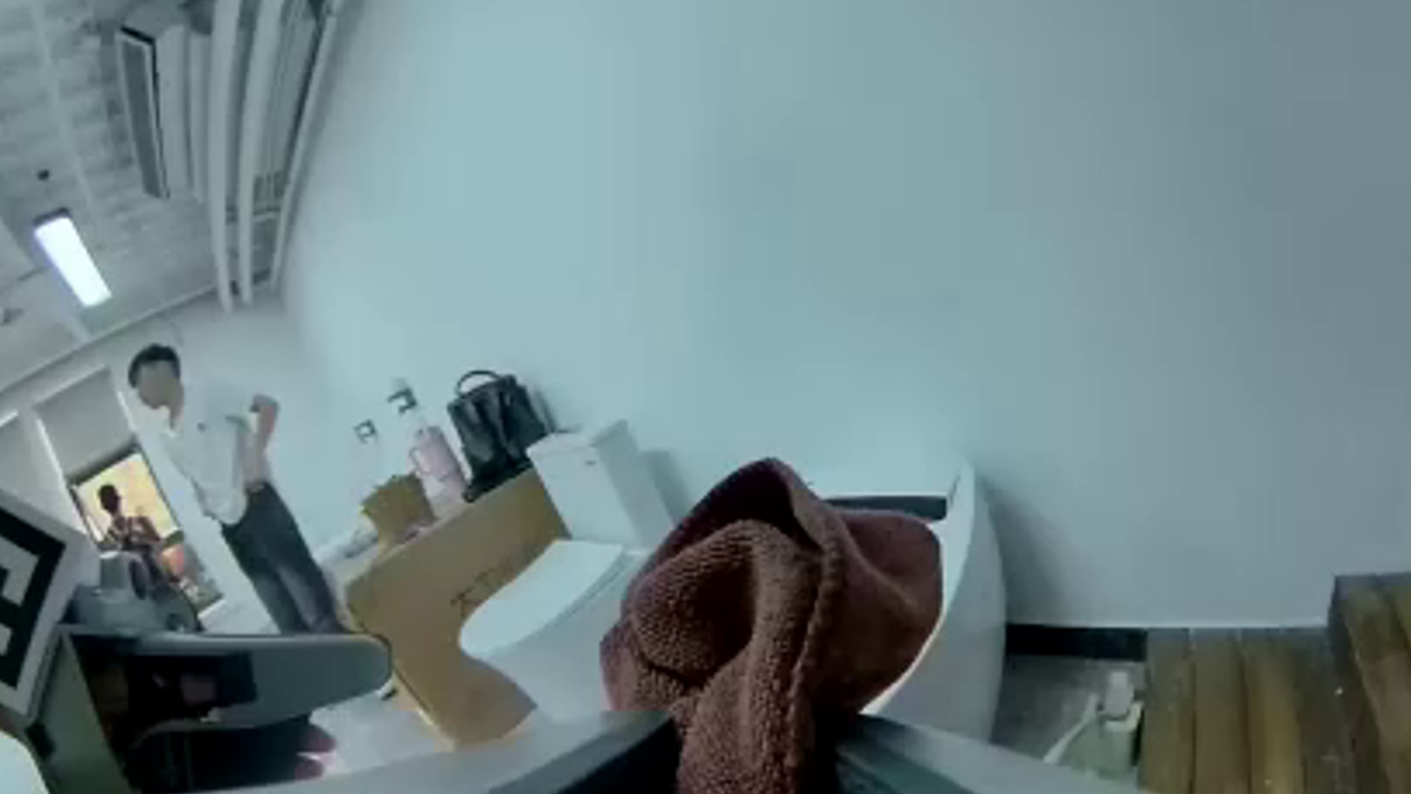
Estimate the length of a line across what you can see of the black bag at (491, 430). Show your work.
Actual size ≈ 25.9 cm
Endpoints: (461, 437), (542, 420)
Apparent size = √((542 − 461)² + (437 − 420)²) = 83 px
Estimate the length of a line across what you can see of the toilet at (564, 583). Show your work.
Actual size ≈ 69.1 cm
Endpoints: (526, 693), (622, 421)
Apparent size = √((622 − 526)² + (693 − 421)²) = 288 px
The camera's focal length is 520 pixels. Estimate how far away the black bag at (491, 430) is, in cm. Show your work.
Depth = focal length × actual size / apparent size = 520 × 25.9 / 83 = 162.3 cm
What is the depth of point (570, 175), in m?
1.167
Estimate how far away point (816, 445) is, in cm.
111.1
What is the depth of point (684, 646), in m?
0.105
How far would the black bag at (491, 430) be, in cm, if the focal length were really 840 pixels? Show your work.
Depth = focal length × actual size / apparent size = 840 × 25.9 / 83 = 262.1 cm
